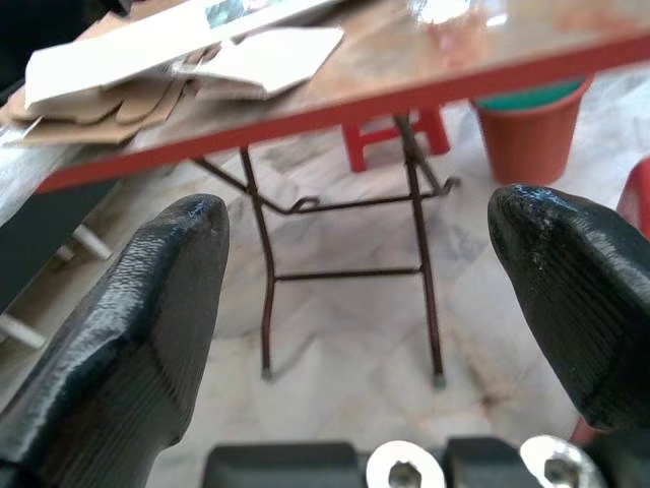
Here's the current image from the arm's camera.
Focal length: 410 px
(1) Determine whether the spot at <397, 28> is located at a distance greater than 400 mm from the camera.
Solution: No.
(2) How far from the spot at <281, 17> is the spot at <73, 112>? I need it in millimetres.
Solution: 199 mm.
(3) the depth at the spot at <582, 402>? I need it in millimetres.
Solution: 70 mm.
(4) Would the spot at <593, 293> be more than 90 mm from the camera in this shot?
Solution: No.
